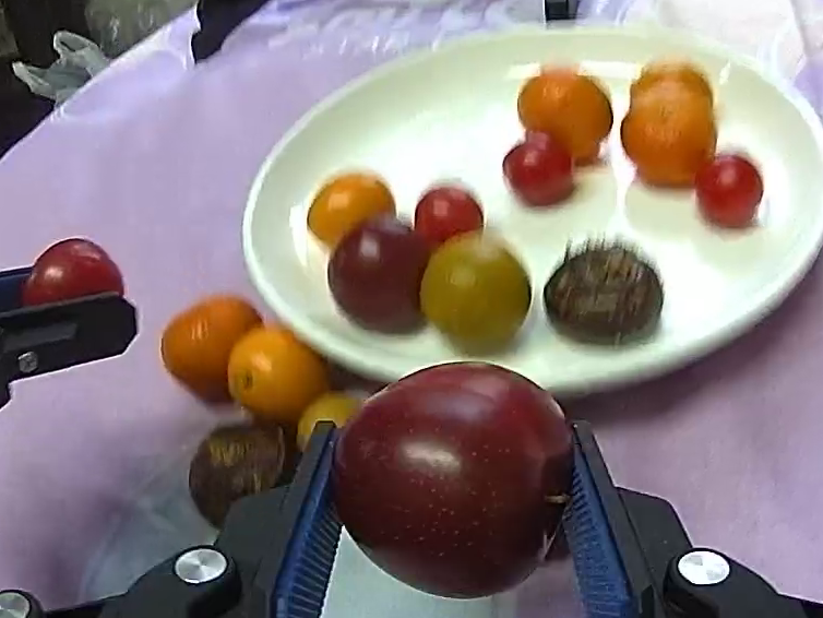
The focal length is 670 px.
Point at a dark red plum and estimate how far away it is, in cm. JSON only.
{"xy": [452, 477], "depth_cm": 9.6}
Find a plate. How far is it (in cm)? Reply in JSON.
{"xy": [365, 139], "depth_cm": 35.7}
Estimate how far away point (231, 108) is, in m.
0.456
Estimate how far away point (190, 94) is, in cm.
49.6
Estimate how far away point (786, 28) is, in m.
0.367
